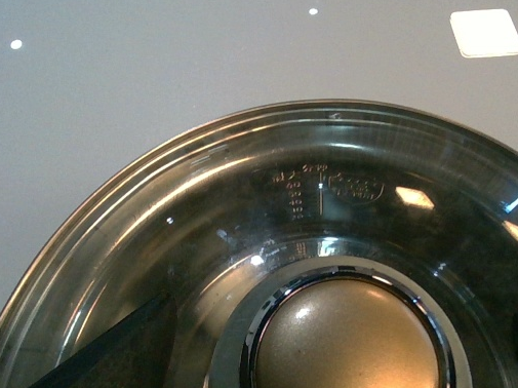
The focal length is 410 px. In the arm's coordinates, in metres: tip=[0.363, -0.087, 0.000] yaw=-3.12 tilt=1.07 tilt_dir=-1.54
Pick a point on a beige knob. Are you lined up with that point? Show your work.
Beige knob: at (348, 377)
Going straight down, the gripper lands at: (341, 309)
Error right in the picture: about 0.001 m
Error up in the picture: about -0.018 m
Picture right, in the arm's axes = (cos(yaw), sin(yaw)) = (cos(-3.12), sin(-3.12)) = (-1.000, -0.022)
Picture up, in the arm's axes = (-sin(yaw), cos(yaw)) = (0.022, -1.000)
Move = error right * picture right + error up * picture up = 0.001 * (-1.000, -0.022) + (-0.018) * (0.022, -1.000) = (-0.001, 0.018) m
New position = tip + move = (0.363, -0.087) + (-0.001, 0.018) = (0.362, -0.069) m
Length of the move = sqrt((-0.001)^2 + 0.018^2) = 0.018 m
Lined up (within 0.02 m)? 0.018 < 0.02, so yes
